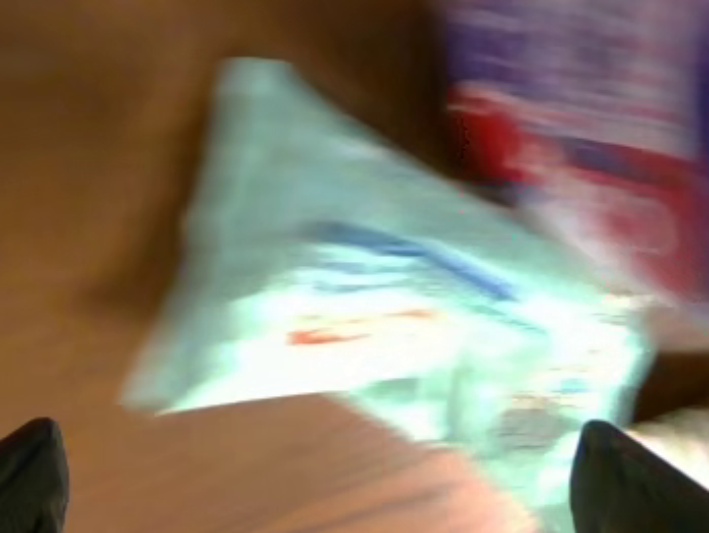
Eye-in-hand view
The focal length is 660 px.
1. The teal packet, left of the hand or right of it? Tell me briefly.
Relative to my fingers, the teal packet is on my right.
